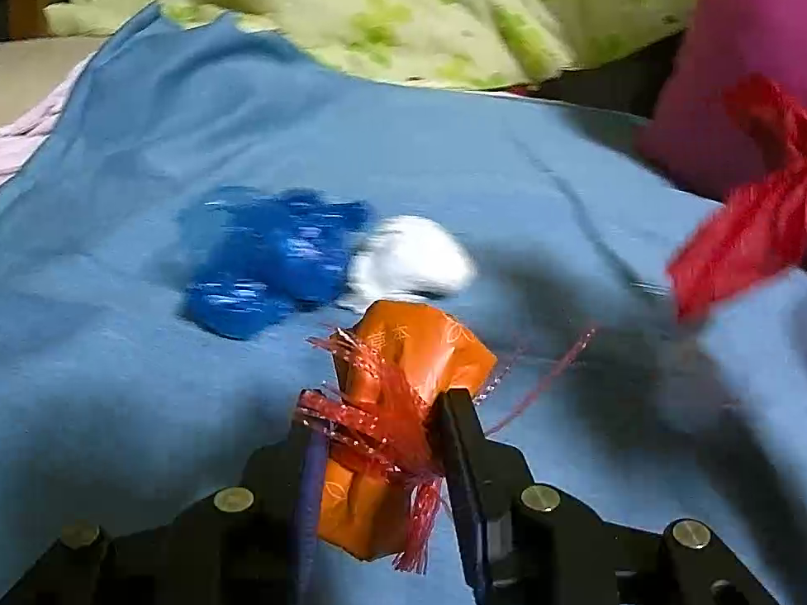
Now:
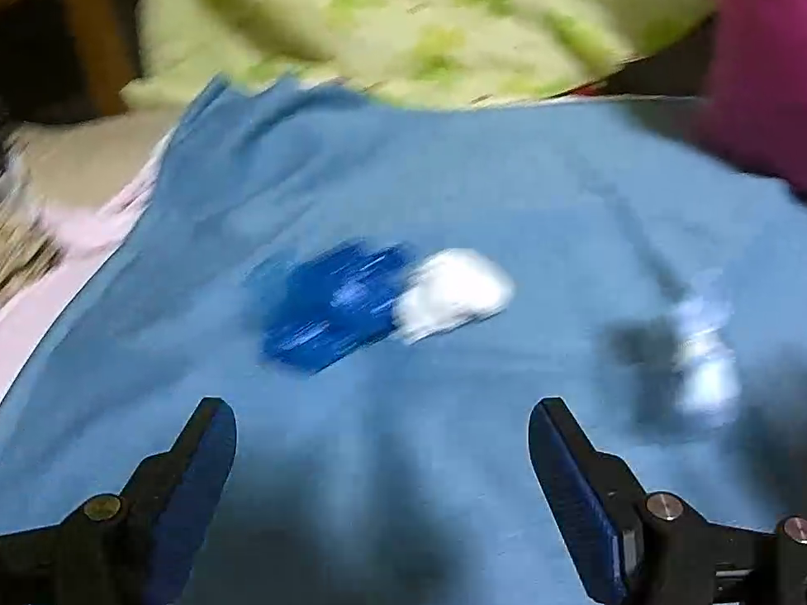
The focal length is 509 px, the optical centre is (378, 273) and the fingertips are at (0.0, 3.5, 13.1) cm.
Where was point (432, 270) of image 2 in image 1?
[388, 236]
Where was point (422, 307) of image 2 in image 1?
[372, 277]
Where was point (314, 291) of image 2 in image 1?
[255, 242]
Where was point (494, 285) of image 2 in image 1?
[457, 262]
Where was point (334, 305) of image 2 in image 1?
[279, 260]
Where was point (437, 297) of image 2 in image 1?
[392, 266]
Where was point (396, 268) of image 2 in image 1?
[351, 227]
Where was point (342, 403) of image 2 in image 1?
[276, 380]
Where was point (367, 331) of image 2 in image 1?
[306, 298]
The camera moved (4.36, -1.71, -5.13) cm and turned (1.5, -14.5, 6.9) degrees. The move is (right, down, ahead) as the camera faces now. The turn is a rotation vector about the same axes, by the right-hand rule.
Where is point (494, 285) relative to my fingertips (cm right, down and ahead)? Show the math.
Same point in image 1: (457, 262)
Lens distortion: small
With the camera's turn undone = (457, 262) rotated by (-1.5, 14.5, -6.9) degrees = (596, 257)
Shift in x = 596 − 494 = 102 px
Pixels from centre = 596 − 378 = 218 px
Depth = (focal length × move right − pixels from centre × move ahead) / shift = (509 × 4.36 − 218 × (-5.13)) / 102 = (2219.24 − (-1118.34)) / 102 = 3337.58 / 102 = 32.7 cm
Right of the camera ≈ 7.6 cm
Down from the camera ≈ 0.8 cm
Offset = (right, down, depth) − fingertips = (7.6, 0.8, 32.7) − (0.0, 3.5, 13.1) = (7.6, -2.7, 19.6) cm
Between the fingers? no
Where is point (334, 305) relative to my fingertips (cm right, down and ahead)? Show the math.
Same point in image 1: (279, 260)
Lens distortion: small
With the camera's turn undone = (279, 260) rotated by (-1.5, 14.5, -6.9) degrees = (409, 278)
Shift in x = 409 − 334 = 75 px
Pixels from centre = 409 − 378 = 31 px
Depth = (focal length × move right − pixels from centre × move ahead) / shift = (509 × 4.36 − 31 × (-5.13)) / 75 = (2219.24 − (-159.03)) / 75 = 2378.27 / 75 = 31.7 cm
Right of the camera = (x − centre x) × depth / focal length = (334 − 378) × 31.7 / 509 = -2.7 cm
Down from the camera = (y − centre y) × depth / focal length = (305 − 273) × 31.7 / 509 = 2.0 cm
Offset = (right, down, depth) − fingertips = (-2.7, 2.0, 31.7) − (0.0, 3.5, 13.1) = (-2.7, -1.5, 18.6) cm
Between the fingers? no
